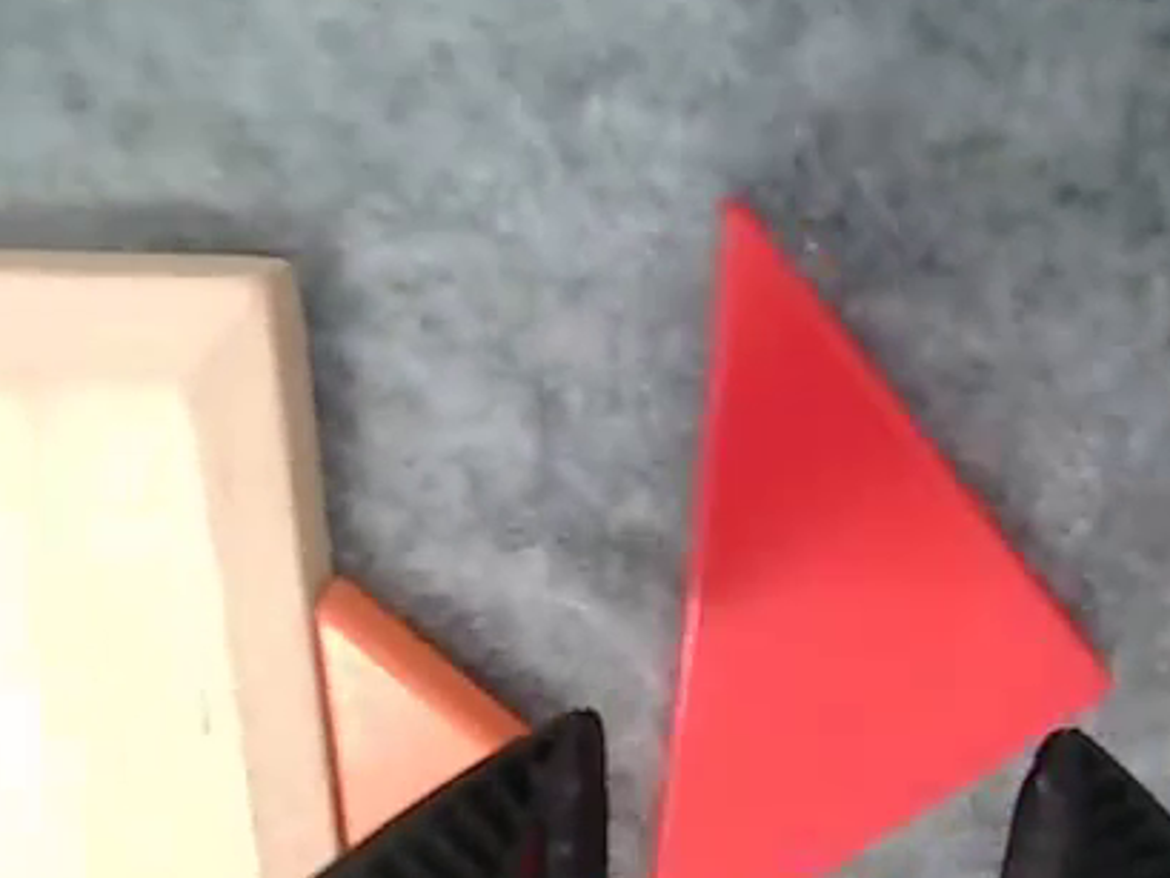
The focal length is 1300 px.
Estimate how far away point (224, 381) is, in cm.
13.4
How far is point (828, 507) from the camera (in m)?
0.143
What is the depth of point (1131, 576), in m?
0.150
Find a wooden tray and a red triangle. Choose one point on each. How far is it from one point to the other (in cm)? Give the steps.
Wooden tray: pixel (47, 553), depth: about 15.1 cm
Red triangle: pixel (873, 650), depth: about 15.0 cm
Difference across the image: about 9.6 cm
Depth difference = 15.1 - 15.0 = 0.1 cm
Straight-line distance = sqrt(difference across the image^2 + depth difference^2) = sqrt(9.6^2 + 0.1^2) = 9.6 cm
